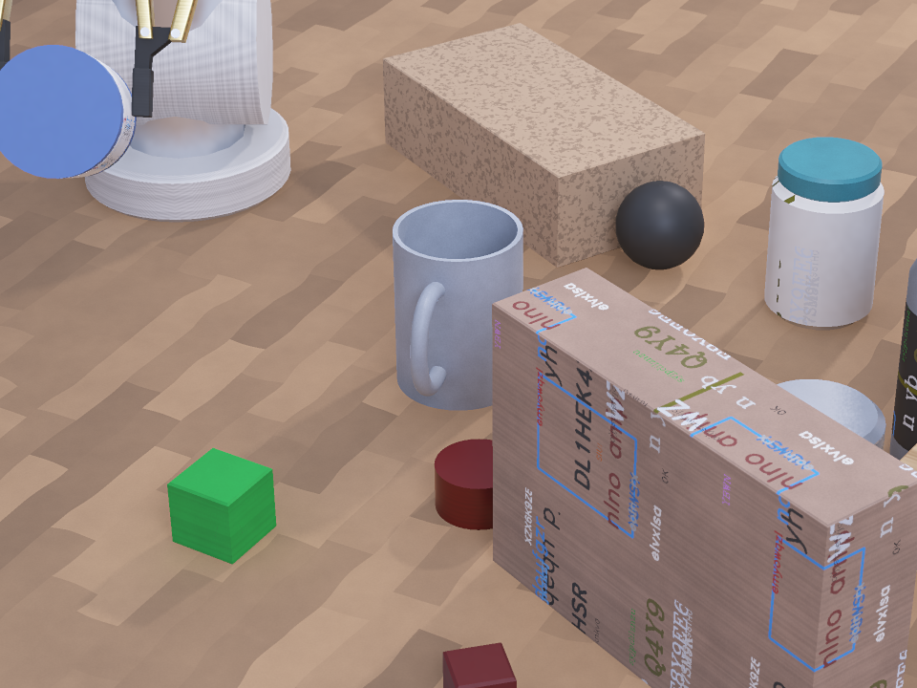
Depth of the ball at x=659, y=225 from the viewer? Tell me briefly.
Maybe 1.37 metres.
From where this photo was taken, how far away is the jar at x=824, y=233? Tell me briefly.
That's 1.30 metres.
Tell me the distance from the viewpoint to the box at x=535, y=136. Tell me briefly.
1.42 metres or so.
Camera-to-cap at x=465, y=483 range? Tell me briefly.
Depth: 1.15 metres.
How far is the spot at pixel x=849, y=462 from me, looking through this camera? Tell me briefly.
Roughly 0.94 metres.
Compute the depth of the spot at pixel x=365, y=461 in camera coordinates. Tell me briefly.
Roughly 1.22 metres from the viewpoint.
